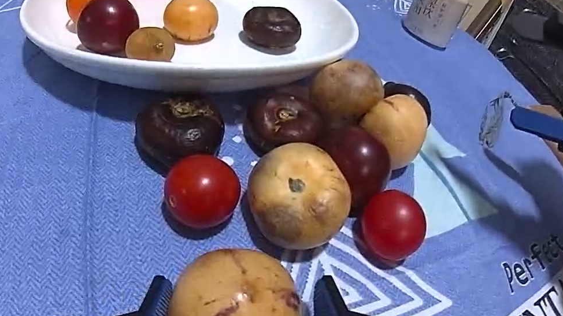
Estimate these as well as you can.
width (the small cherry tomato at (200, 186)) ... 3.0 centimeters.
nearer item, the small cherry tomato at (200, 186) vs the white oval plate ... The small cherry tomato.
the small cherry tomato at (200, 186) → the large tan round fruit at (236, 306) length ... 5.4 centimeters.
